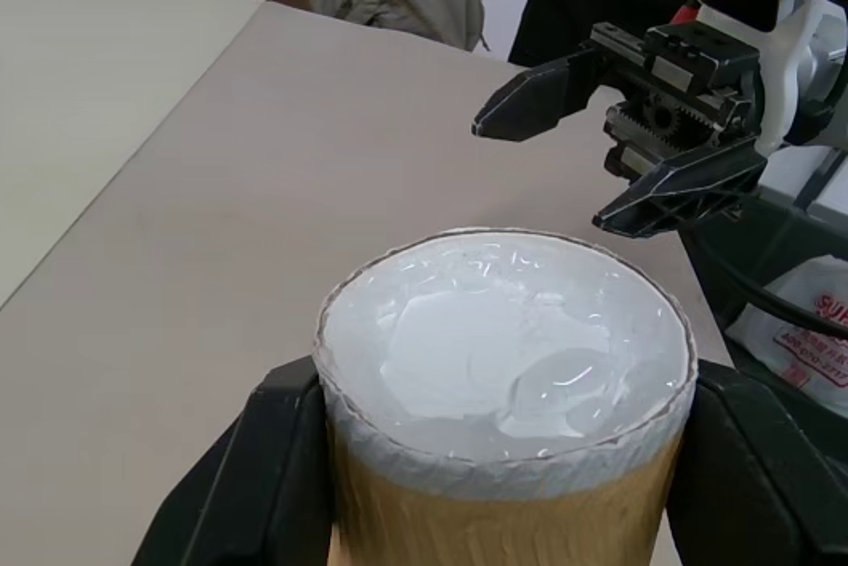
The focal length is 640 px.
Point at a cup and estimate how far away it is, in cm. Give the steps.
Pixel: (507, 371)
Endpoints: (334, 468), (670, 468)
Size in the image = 670 - 334 = 336 px
Real size ≈ 4.2 cm
Distance from the camera = focal length × real size / size in the image = 640 × 4.2 / 336 = 8.0 cm
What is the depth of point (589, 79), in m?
0.27
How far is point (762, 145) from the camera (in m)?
0.27
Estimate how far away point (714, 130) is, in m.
0.25
